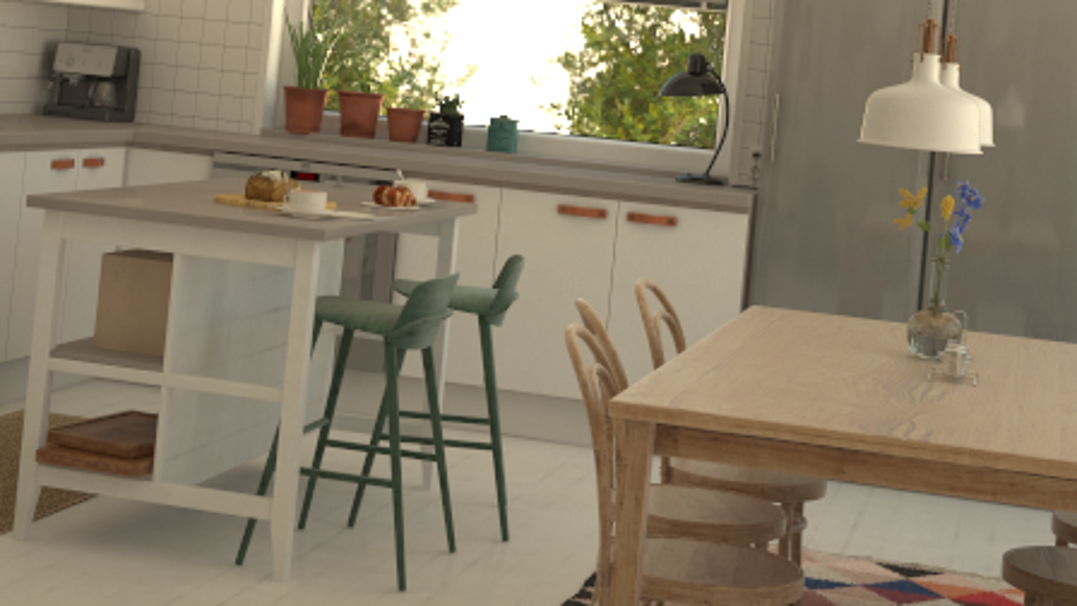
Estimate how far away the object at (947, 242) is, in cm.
458.9
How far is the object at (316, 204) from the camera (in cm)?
572.9
